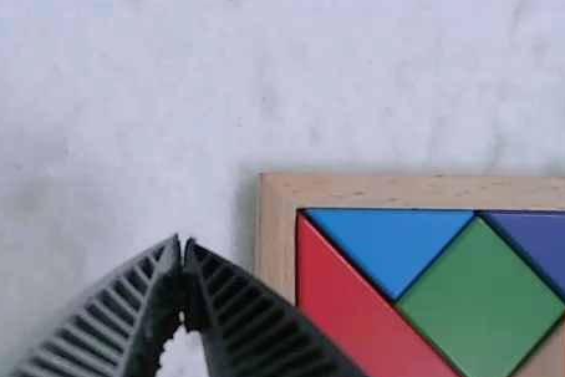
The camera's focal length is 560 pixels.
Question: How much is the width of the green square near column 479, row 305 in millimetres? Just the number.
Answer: 33

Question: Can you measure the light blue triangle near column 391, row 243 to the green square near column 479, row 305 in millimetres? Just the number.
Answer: 28

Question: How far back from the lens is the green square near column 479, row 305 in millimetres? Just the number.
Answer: 149

